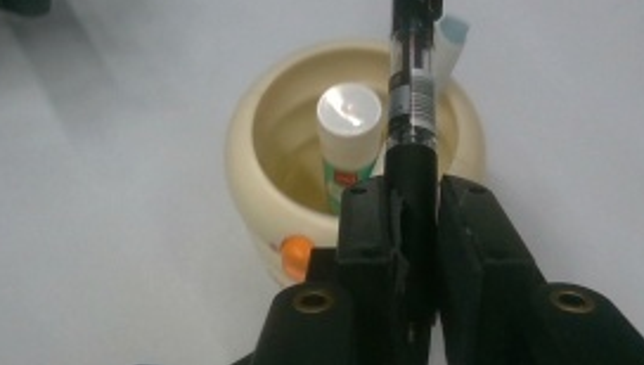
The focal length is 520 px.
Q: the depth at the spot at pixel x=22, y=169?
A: 31.2 cm.
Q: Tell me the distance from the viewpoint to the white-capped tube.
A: 19.3 cm.
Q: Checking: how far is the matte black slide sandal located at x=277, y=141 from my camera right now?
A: Not found.
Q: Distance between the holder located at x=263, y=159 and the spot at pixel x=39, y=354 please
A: 16.0 cm.
